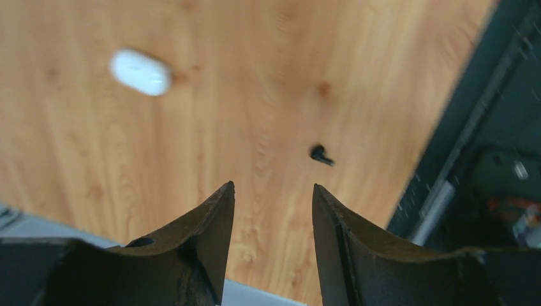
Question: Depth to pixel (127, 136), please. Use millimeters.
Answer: approximately 375 mm

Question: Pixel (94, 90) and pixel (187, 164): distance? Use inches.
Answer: approximately 6.0 in

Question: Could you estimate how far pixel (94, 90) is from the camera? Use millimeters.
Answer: approximately 354 mm

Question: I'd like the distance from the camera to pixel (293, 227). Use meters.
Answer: approximately 0.378 m

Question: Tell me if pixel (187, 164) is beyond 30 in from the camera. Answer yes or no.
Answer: no

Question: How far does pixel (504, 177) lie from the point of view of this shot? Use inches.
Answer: approximately 10.9 in

